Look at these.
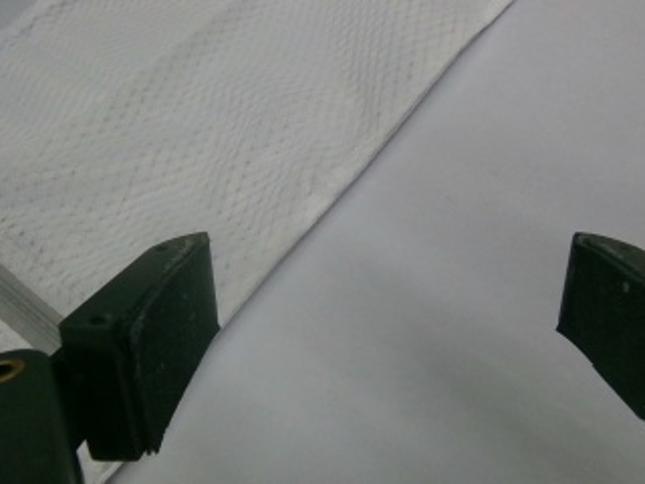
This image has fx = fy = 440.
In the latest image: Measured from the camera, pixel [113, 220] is 20.3 centimeters away.
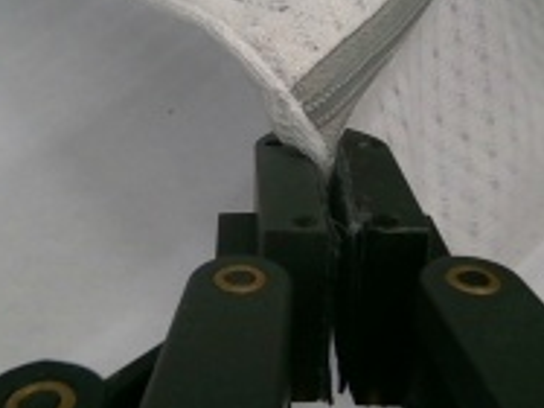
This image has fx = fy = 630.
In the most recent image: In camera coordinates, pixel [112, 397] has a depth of 6.3 centimeters.
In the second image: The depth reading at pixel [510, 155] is 16.8 centimeters.
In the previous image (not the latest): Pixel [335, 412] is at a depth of 14.2 centimeters.
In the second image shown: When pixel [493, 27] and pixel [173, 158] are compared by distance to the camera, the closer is pixel [173, 158].
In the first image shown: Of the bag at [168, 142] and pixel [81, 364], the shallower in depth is pixel [81, 364].
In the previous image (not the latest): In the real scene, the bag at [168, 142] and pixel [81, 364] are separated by 17.7 centimeters, point to point.
